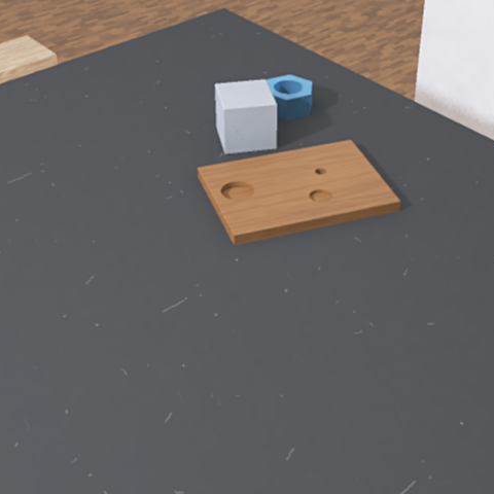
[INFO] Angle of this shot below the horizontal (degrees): 37
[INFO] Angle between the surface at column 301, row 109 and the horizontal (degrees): 90
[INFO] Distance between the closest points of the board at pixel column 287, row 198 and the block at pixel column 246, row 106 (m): 0.02
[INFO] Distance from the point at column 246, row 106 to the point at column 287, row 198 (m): 0.09
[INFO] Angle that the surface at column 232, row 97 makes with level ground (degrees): 0
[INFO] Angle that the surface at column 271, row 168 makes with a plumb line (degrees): 90
